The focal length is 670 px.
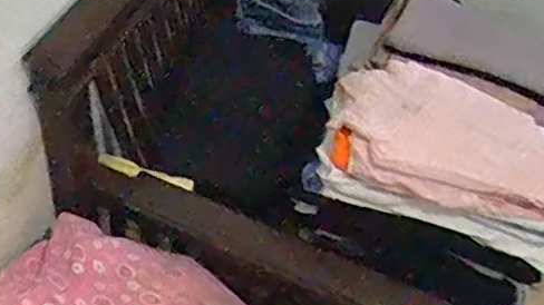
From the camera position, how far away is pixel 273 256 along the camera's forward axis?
1101 millimetres

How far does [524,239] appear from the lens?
91.8 centimetres

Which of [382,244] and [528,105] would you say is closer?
[382,244]

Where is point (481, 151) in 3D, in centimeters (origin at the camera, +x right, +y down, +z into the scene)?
(26.5, -0.3, 90.9)

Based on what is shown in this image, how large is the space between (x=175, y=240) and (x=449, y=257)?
0.41 m

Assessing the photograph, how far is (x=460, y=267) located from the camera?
1006 mm

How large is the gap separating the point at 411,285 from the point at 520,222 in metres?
0.22

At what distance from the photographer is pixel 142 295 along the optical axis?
91.3 cm

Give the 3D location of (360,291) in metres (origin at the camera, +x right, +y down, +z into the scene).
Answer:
(0.133, 0.214, 1.087)

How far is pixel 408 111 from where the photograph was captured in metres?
0.94

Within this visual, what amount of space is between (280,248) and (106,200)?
11.36 inches

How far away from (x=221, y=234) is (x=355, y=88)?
0.32 metres

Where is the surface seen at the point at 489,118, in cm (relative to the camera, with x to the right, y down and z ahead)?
(29.1, -4.8, 95.6)

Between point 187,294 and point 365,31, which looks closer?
point 187,294

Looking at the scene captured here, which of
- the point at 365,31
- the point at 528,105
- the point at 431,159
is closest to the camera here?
the point at 431,159

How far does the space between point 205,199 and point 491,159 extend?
420 millimetres

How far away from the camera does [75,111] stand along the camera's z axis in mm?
1008

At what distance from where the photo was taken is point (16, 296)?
2.754 ft

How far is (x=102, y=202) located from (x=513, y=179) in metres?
0.60

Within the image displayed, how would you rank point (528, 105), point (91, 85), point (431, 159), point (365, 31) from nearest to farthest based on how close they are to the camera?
point (431, 159) < point (91, 85) < point (528, 105) < point (365, 31)

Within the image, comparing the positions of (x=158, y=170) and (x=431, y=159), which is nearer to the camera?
(x=431, y=159)

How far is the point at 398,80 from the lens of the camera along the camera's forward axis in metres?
1.00

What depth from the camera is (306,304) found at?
1.12 metres
